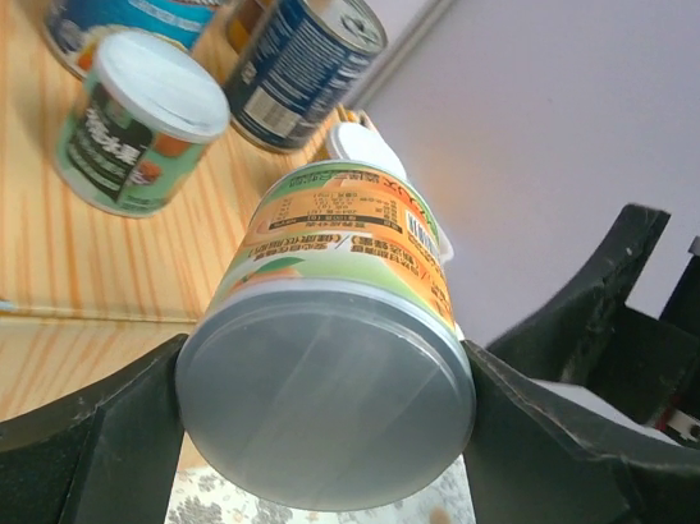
### What's the 3D distance the surface at [681, 295] to the surface at [132, 339]? Round it. Reply in plain English.
Close to 27 centimetres.

### depth of the surface at [306, 100]
Round it. Reply in plain English.
I'd estimate 37 centimetres.

### Farther one, the surface at [132, 339] or the surface at [577, 49]? Reply in plain English.
The farther one is the surface at [577, 49].

### Which is farther from the spot the photo was taken from, the surface at [561, 228] or the surface at [243, 253]? Reply in plain English.
The surface at [561, 228] lies farther out.

### Ranking the surface at [486, 67] and the surface at [681, 295] by distance from the camera, which comes out farther? Reply in plain English.
It's the surface at [486, 67].

### What's the distance between the surface at [243, 253] and the surface at [561, 228]? Round it. Reply in plain English.
That's roughly 79 centimetres.

